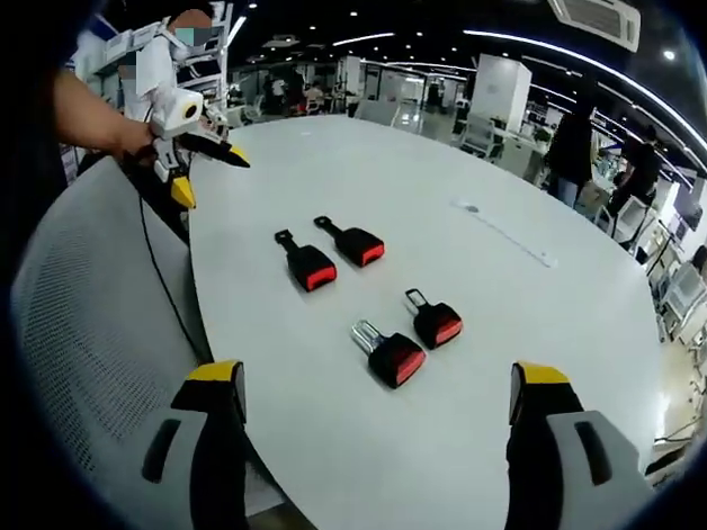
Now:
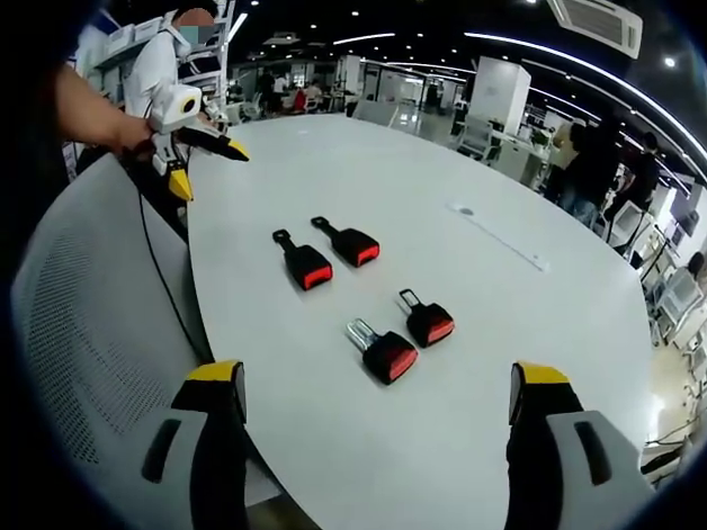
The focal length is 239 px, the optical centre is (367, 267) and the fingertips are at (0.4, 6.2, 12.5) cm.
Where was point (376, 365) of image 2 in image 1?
[383, 368]
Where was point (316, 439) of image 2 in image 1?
[320, 444]
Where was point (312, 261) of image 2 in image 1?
[315, 262]
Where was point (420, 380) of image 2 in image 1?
[427, 383]
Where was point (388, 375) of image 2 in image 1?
[395, 378]
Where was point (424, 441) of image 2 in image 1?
[432, 445]
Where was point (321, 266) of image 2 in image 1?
[324, 266]
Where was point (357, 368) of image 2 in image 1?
[362, 371]
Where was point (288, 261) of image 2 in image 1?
[291, 262]
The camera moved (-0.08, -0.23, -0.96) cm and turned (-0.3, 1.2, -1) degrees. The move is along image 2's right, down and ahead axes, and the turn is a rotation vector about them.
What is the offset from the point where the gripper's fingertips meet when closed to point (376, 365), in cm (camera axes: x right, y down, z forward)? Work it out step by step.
Match in image 1: (383, 368)
Lens distortion: small
With the camera's turn undone = (383, 368) rotated by (0.3, -1.2, 1) degrees = (376, 367)
Shift in y = 367 − 365 = 2 px, too small to triangulate
Depth by eye ≈ 25.3 cm
Right of the camera ≈ 1.0 cm
Down from the camera ≈ 11.0 cm
From the fingertips = (right, down, depth) − fingertips = (1.0, 11.0, 25.3) − (0.4, 6.2, 12.5) = (0.6, 4.8, 12.8) cm
Between the fingers? no
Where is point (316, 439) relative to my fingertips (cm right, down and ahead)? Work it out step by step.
Match in image 1: (320, 444)
Lens distortion: too large to triangulate
Depth by eye ≈ 19.5 cm
Right of the camera ≈ -5.2 cm
Down from the camera ≈ 17.7 cm
From the fingertips = (right, down, depth) − fingertips = (-5.2, 17.7, 19.5) − (0.4, 6.2, 12.5) = (-5.6, 11.5, 7.0) cm
Between the fingers? no
